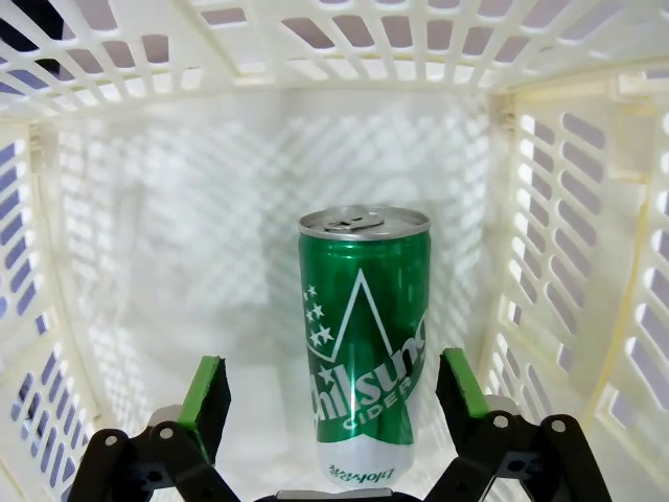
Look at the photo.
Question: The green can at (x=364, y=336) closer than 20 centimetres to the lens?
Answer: yes

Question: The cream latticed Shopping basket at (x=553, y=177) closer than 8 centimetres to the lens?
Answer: no

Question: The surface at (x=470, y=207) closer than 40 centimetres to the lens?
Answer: yes

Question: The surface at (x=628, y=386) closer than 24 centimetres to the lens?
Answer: yes

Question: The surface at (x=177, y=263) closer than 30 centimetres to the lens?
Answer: yes

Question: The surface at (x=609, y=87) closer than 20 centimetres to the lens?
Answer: yes

